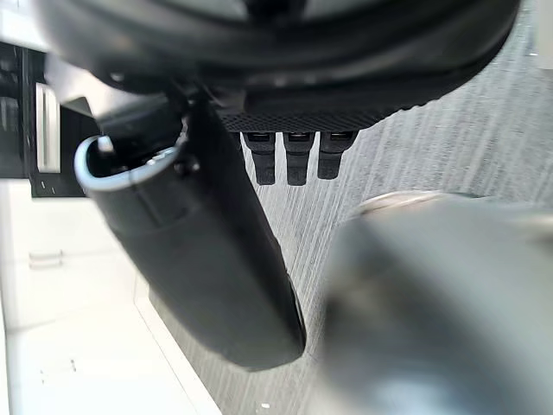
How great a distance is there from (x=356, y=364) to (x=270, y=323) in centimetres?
9.9

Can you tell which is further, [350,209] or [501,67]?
[350,209]

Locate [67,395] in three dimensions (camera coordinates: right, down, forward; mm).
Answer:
(-964, 831, 1161)

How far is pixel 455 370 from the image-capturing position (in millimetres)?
126

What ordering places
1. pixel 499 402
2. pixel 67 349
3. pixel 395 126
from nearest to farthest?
pixel 499 402, pixel 395 126, pixel 67 349

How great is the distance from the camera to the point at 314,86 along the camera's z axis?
5.2cm

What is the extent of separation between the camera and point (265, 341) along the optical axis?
0.232 ft

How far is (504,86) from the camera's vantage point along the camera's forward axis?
1.649ft

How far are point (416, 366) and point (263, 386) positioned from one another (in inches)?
43.25

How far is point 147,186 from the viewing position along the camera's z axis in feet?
0.149

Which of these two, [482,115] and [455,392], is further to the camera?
[482,115]

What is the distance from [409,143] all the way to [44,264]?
173.0 centimetres

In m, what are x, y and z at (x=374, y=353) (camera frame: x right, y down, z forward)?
(0.050, 0.075, 0.140)

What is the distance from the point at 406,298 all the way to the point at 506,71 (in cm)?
58.9

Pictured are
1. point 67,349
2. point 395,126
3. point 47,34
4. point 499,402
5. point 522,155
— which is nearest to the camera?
point 47,34

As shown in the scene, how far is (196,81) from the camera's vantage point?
0.050 meters

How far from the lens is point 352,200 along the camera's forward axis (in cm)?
74.5

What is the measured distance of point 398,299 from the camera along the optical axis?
0.160 metres

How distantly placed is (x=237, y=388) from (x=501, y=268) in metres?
1.297

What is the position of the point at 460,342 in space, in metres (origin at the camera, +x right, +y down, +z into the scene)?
(0.093, 0.068, 0.135)

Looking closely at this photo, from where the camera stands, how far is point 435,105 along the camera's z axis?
1.937 feet

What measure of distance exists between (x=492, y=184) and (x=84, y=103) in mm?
661
